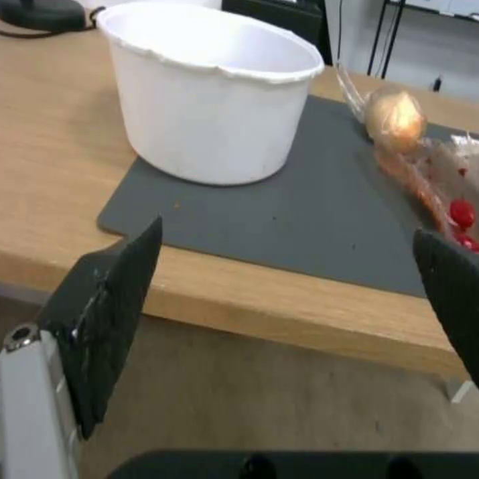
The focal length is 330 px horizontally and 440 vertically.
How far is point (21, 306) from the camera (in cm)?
112.7
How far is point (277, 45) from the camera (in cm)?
41.6
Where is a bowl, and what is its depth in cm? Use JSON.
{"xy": [208, 98], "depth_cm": 27.7}
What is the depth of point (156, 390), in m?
1.017
